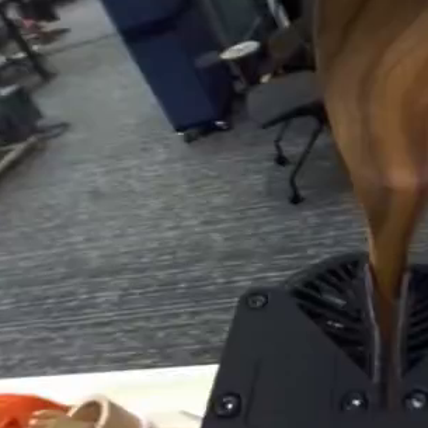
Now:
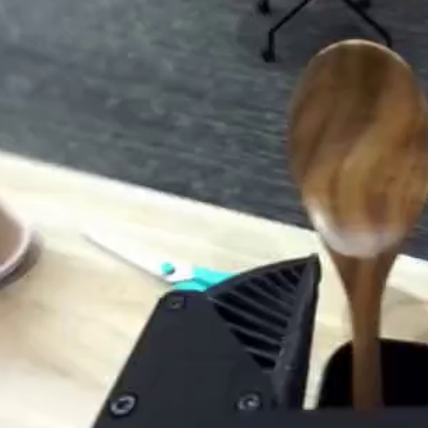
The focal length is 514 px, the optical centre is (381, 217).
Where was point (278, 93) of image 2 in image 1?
[312, 228]
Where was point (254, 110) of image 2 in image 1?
[297, 250]
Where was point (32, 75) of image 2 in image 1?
[115, 286]
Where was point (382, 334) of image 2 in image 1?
hidden
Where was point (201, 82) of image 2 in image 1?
[247, 242]
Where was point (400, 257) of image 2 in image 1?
hidden
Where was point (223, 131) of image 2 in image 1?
[276, 277]
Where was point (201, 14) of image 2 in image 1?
[232, 186]
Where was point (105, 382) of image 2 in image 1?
out of view
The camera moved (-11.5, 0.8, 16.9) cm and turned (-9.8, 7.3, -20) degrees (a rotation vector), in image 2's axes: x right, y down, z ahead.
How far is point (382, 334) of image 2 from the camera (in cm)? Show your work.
Same point in image 1: hidden, so can't triangulate
Depth ≈ 39.5 cm
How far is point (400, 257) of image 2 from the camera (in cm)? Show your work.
Same point in image 1: hidden, so can't triangulate
Depth ≈ 45.2 cm
